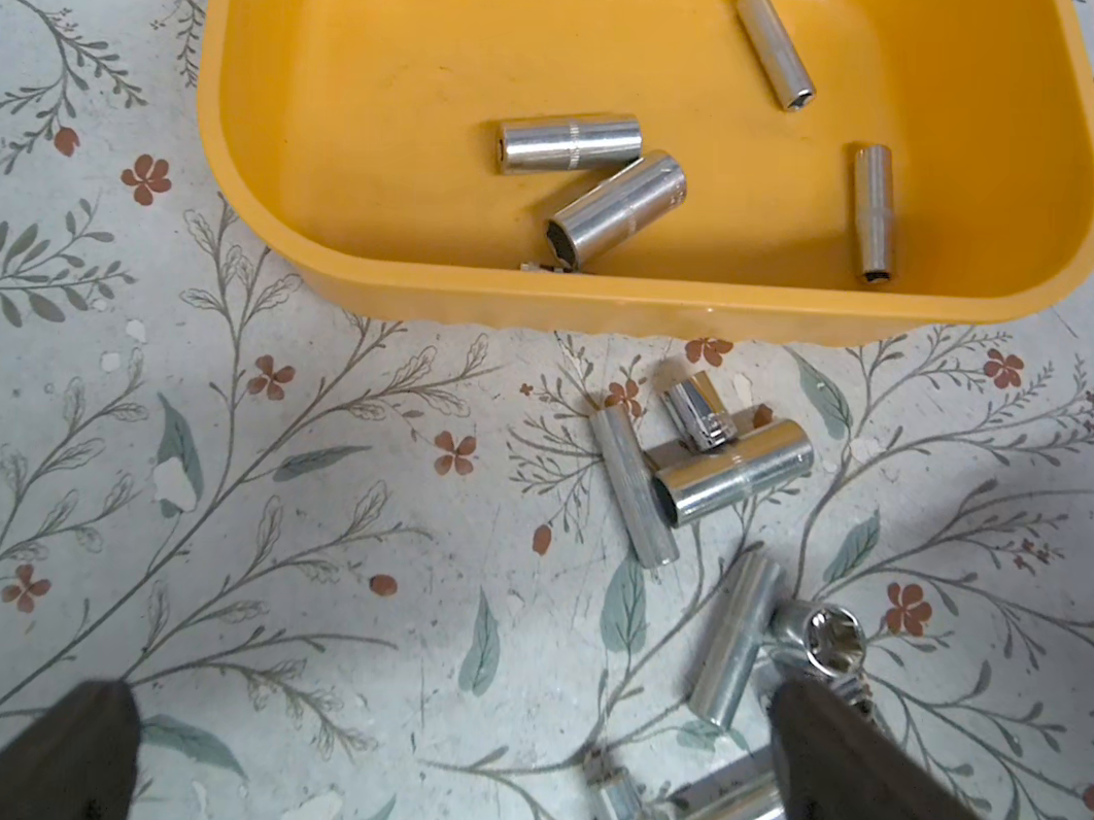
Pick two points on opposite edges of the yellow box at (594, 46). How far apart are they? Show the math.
True span ≈ 24.8 cm
Edge pixels: (206, 24), (1090, 76)
Apparent span = sqrt((1090 - 206)^2 + (76 - 24)^2) = 886 px
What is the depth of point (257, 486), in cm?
21.0
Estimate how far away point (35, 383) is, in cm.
21.4
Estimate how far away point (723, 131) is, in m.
0.251
